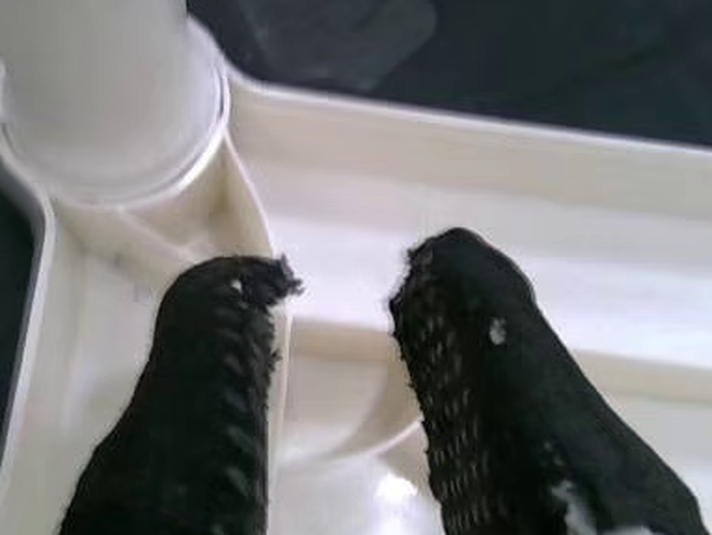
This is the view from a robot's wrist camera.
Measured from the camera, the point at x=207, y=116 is 19.5 cm away.
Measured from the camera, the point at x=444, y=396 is 8.3 cm away.
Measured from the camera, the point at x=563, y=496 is 6.3 cm away.
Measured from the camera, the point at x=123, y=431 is 6.5 cm away.
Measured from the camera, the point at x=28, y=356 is 17.0 cm away.
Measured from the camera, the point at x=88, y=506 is 6.0 cm away.
